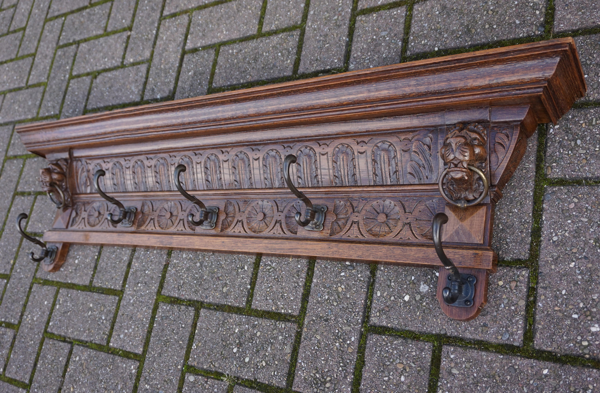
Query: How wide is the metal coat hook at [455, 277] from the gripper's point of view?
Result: 4.4 centimetres
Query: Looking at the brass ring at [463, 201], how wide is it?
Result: 6.2 centimetres
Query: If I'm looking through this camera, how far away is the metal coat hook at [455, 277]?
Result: 69.2 centimetres
